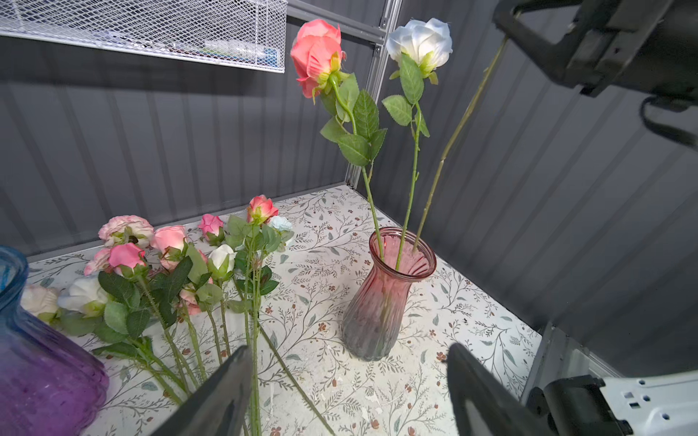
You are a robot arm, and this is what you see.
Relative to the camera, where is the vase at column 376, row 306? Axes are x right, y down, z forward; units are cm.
4.1, 12.6, 37.2
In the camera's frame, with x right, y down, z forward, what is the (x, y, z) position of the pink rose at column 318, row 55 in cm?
-3.8, -18.5, 29.8
